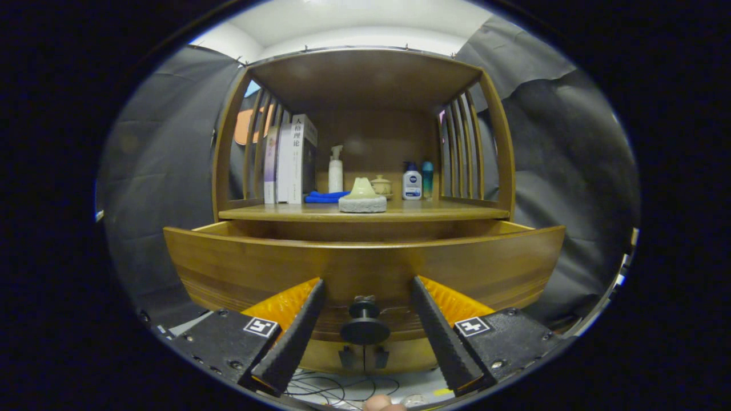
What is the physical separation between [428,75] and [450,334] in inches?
20.32

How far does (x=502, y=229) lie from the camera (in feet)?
0.864

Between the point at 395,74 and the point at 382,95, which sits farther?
the point at 382,95

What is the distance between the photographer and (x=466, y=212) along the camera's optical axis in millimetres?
274

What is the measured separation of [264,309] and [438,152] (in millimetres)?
650

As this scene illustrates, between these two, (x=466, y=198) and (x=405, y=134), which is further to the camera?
(x=405, y=134)

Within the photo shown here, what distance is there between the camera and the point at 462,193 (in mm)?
451

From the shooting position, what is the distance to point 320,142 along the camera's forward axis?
1.853 feet

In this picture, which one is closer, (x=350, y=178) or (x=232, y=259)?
(x=232, y=259)

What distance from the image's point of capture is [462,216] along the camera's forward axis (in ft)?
0.858

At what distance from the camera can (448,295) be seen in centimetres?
10.6

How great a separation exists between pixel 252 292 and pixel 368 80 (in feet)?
1.777

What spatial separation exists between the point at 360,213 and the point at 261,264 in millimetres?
155

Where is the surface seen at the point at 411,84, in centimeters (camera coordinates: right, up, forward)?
(10.8, 37.7, 37.0)

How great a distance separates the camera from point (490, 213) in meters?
0.265

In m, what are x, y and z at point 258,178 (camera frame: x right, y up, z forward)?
(-0.278, 0.084, 0.392)

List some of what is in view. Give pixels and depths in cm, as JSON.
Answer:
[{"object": "countertop", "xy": [365, 213], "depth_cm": 26.3}, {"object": "drawer knob", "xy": [364, 325], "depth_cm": 10.2}, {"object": "white book", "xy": [296, 160], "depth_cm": 41.1}, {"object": "teal bottle", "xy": [428, 178], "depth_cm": 57.2}, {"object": "white pump bottle", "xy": [335, 171], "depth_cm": 53.2}, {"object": "blue cloth", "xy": [325, 197], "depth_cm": 44.5}]

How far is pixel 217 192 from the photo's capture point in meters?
0.238
